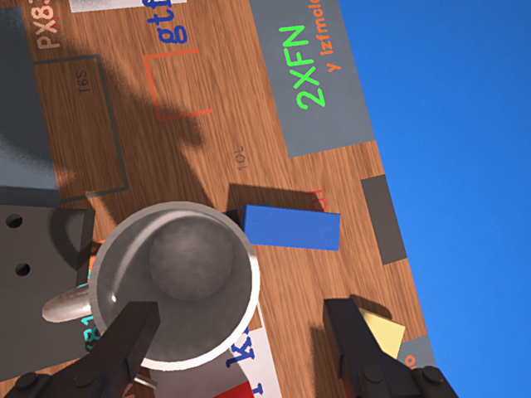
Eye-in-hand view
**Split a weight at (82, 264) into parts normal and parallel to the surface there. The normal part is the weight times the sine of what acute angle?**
0 deg

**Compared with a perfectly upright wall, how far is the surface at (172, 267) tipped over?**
90 deg

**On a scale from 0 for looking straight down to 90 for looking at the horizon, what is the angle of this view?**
12 deg

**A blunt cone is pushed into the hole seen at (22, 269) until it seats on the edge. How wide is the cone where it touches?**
0.9 cm

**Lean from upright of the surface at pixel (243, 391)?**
0 deg

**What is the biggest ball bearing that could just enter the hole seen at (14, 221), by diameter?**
1.0 cm

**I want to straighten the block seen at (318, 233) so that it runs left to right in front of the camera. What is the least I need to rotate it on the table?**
5 deg

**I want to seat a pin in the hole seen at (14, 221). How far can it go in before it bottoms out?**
1.0 cm

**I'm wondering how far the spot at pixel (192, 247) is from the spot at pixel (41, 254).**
9.8 cm

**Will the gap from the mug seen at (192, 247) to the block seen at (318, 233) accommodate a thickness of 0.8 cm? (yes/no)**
no

